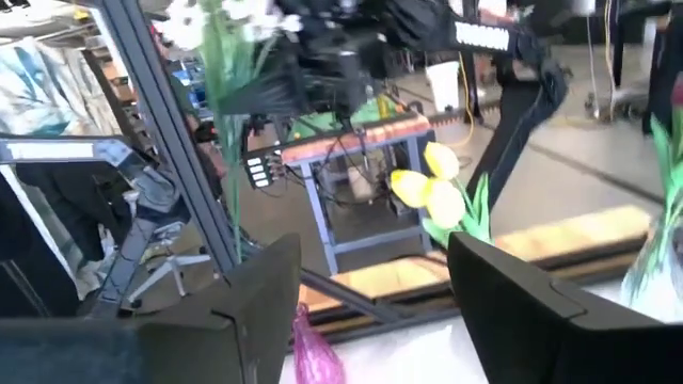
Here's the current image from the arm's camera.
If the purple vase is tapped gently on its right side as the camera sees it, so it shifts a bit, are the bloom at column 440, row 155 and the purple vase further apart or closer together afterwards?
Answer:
Further apart.
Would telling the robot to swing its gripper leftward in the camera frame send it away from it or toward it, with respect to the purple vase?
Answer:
Toward it.
